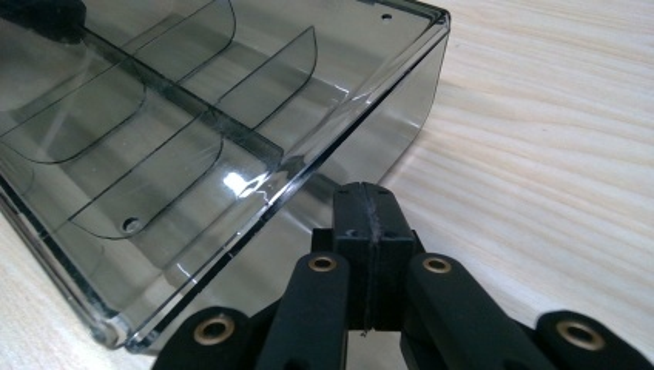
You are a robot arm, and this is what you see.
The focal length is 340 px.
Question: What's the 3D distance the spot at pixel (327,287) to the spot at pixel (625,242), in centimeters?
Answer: approx 10.9 cm

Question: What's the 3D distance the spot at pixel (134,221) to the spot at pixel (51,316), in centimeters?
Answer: approx 4.4 cm

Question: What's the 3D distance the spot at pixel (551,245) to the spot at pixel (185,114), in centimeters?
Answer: approx 16.0 cm

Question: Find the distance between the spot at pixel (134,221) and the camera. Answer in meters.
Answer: 0.119 m.

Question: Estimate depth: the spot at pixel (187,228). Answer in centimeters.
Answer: The depth is 11.2 cm.

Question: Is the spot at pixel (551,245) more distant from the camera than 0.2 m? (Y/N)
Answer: N

